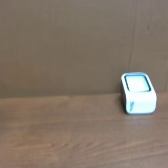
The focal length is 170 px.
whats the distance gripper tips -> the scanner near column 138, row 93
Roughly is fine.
~45 centimetres.
